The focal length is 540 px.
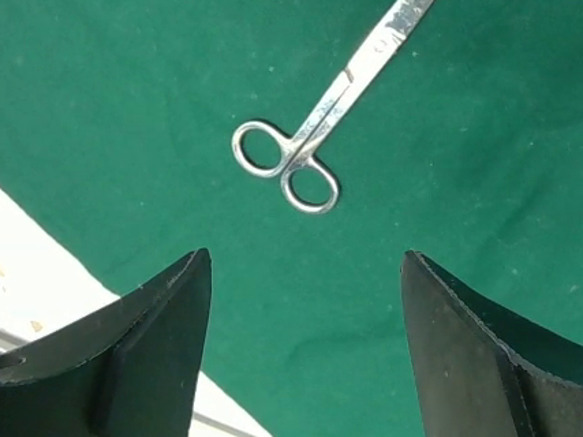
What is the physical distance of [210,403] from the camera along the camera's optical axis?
16.75 inches

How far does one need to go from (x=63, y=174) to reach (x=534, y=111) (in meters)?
0.258

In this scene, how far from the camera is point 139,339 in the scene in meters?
0.088

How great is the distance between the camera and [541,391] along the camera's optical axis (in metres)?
0.060

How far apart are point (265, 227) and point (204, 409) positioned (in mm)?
229

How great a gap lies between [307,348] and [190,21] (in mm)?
194

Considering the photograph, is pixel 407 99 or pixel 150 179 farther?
pixel 150 179

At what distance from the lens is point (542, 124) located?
179 millimetres

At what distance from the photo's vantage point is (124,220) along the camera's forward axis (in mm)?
319

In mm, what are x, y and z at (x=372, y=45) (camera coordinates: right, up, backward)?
(29, 62, -188)

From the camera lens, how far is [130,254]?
13.36 inches

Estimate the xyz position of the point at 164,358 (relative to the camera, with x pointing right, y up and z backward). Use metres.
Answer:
(-0.024, -0.026, -0.103)

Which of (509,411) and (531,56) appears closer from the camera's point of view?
(509,411)

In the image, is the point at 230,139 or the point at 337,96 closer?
the point at 337,96

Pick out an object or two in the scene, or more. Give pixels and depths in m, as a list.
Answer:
- scissors [343,89]: 0.204 m

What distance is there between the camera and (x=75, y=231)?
351 millimetres

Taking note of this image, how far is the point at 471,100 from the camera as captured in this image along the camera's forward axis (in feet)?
0.607

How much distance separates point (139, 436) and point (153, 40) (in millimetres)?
182
